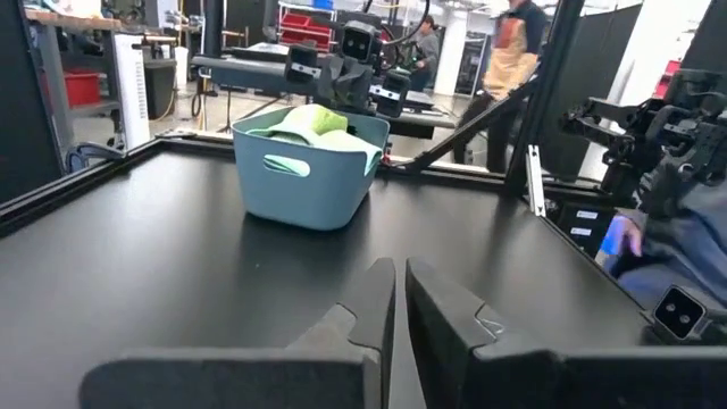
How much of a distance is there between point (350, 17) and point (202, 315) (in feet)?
1.637

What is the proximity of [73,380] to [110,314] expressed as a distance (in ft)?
0.222

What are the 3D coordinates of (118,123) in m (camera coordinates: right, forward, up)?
(-2.151, 3.160, 0.741)

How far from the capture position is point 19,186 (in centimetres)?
147.4

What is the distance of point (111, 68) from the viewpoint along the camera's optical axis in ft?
9.260

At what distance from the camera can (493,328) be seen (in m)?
0.064

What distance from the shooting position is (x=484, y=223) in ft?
1.966

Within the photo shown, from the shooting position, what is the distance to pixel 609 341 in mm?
366

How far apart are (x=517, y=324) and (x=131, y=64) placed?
3.348 m

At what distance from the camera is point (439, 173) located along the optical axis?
77.5cm

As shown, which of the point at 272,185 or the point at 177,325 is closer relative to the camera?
the point at 177,325

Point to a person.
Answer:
[514,35]

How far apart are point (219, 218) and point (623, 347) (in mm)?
485

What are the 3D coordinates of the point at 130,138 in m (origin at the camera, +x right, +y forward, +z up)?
(-1.956, 3.013, 0.584)

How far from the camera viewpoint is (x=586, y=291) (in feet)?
1.462

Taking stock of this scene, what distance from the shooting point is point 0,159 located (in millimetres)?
1394

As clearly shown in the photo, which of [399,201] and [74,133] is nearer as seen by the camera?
[399,201]

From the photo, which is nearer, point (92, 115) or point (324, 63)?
point (324, 63)
